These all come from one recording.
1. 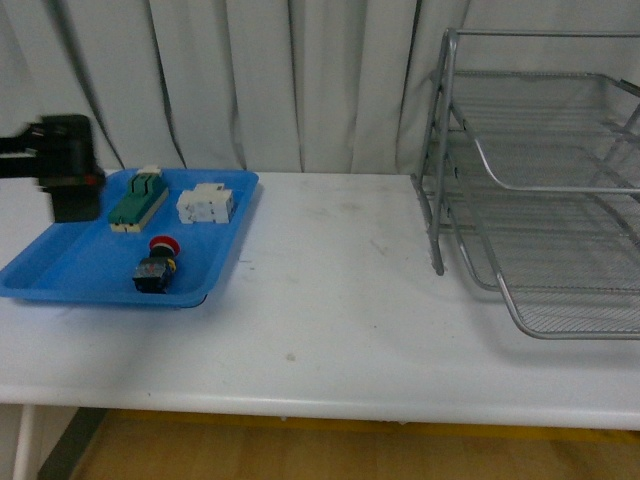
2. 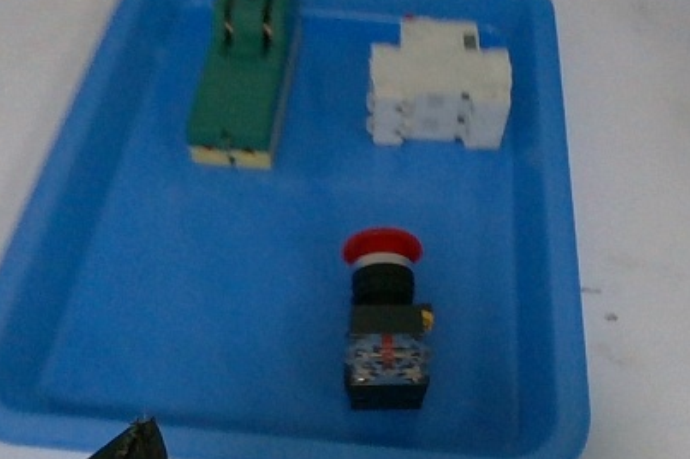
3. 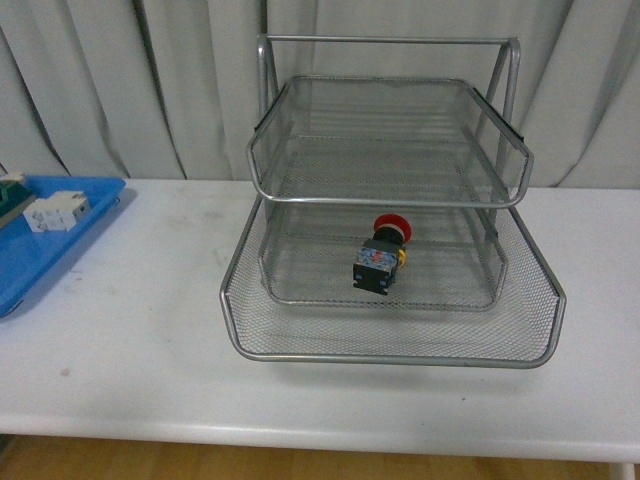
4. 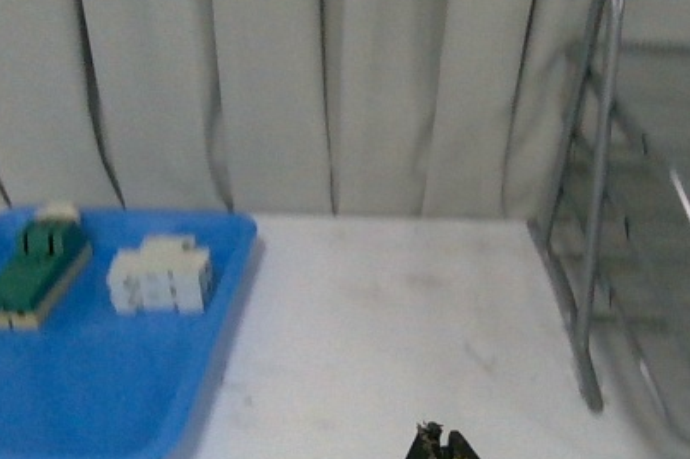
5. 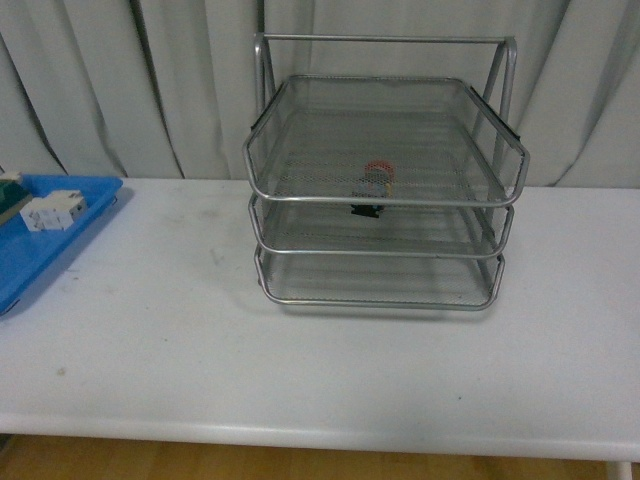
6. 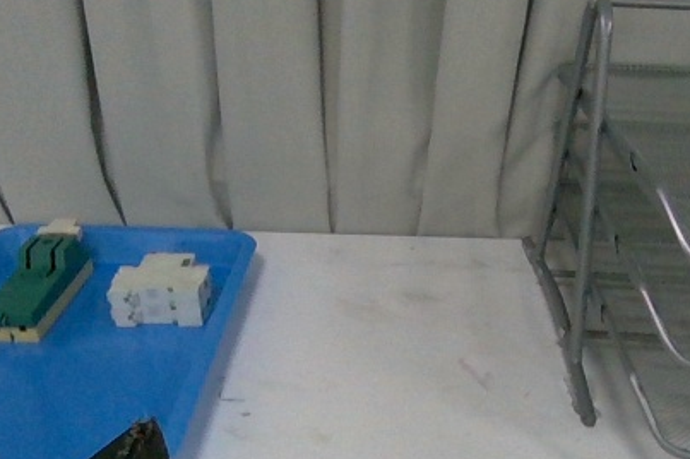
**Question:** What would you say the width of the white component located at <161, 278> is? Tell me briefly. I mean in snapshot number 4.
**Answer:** The white component located at <161, 278> measures 84 mm across.

